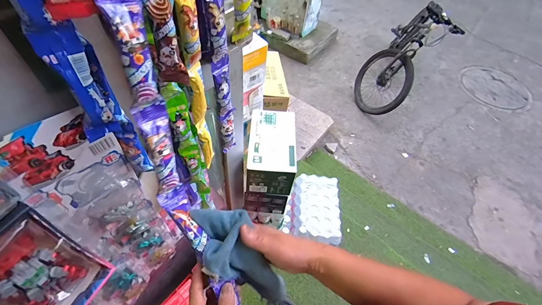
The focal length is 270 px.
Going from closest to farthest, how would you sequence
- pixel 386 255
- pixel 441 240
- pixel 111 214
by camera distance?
pixel 111 214 → pixel 386 255 → pixel 441 240

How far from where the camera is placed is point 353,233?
1585 mm

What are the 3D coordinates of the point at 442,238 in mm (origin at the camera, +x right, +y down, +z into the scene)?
(1294, 649, 2002)

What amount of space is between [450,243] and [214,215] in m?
2.247

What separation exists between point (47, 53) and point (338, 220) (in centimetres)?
133.0

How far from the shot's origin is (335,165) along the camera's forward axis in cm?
227.7

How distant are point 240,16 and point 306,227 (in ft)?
3.665

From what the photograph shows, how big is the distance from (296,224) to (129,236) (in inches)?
36.55

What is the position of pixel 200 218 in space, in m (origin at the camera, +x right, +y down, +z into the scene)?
(-0.096, 0.090, 0.364)

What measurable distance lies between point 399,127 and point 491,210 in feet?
3.349

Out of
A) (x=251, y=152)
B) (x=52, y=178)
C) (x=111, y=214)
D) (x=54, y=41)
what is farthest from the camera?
(x=251, y=152)

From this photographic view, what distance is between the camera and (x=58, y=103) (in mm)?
333

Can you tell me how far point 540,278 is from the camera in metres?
1.884

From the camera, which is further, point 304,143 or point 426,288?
point 304,143

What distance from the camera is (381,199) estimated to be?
215.1 cm

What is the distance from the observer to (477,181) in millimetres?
2352

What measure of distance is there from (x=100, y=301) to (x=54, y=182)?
38.9 cm

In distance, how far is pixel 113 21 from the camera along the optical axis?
24.7 cm

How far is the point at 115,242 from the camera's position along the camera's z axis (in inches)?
23.19

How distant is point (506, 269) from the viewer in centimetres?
191.2

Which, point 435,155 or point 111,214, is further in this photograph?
point 435,155

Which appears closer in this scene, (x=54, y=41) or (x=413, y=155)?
(x=54, y=41)

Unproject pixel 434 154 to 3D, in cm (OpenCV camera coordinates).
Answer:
(153.1, 2.2, 247.8)
